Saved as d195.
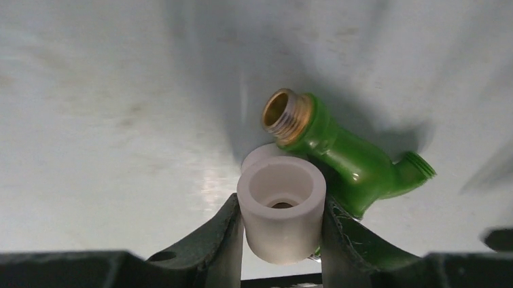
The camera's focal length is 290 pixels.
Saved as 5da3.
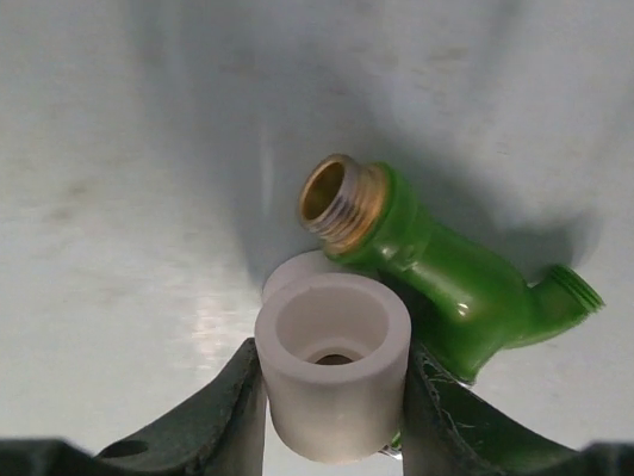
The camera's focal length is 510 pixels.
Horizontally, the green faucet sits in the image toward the right.
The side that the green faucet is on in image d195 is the right.
